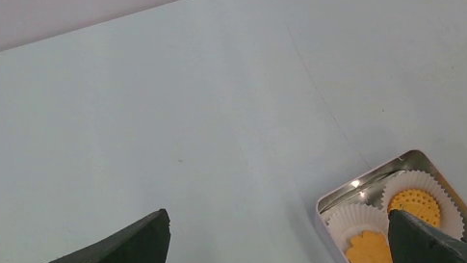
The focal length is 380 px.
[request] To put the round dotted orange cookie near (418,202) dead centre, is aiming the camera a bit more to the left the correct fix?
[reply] no
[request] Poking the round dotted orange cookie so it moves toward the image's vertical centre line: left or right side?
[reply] right
